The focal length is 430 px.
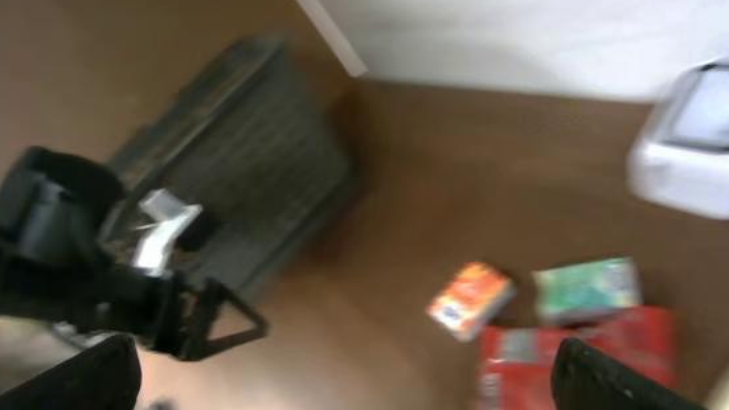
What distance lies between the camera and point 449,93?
0.80 m

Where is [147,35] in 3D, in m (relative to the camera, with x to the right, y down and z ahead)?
(-0.420, -0.329, 0.803)

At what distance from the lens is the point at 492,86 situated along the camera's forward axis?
2.396 feet

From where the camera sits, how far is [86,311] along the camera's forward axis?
0.31 metres

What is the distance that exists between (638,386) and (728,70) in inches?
18.19

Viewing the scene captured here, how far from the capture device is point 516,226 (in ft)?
1.72

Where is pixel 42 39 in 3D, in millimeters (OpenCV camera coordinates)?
(-562, -290, 714)

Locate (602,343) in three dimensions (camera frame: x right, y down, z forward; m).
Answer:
(0.201, 0.117, 0.371)

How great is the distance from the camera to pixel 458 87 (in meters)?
0.80

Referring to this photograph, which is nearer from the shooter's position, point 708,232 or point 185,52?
point 708,232

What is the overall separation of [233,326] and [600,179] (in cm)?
56.6

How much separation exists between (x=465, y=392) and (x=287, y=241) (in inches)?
15.13

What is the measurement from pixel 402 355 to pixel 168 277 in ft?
0.91

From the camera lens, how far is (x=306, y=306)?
2.059 feet

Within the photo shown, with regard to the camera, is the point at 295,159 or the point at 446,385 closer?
the point at 446,385

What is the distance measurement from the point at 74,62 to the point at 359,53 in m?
0.57

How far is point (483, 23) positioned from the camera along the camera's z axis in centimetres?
63.0

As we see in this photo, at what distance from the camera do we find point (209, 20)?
2.817 feet

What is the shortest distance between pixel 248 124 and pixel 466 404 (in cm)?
44.8

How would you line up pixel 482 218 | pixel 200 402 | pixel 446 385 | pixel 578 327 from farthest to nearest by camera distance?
pixel 200 402
pixel 482 218
pixel 446 385
pixel 578 327

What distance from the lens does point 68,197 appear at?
26.7 cm

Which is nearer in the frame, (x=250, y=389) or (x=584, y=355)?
(x=584, y=355)

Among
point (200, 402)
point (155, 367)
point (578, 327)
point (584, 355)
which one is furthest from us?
point (155, 367)
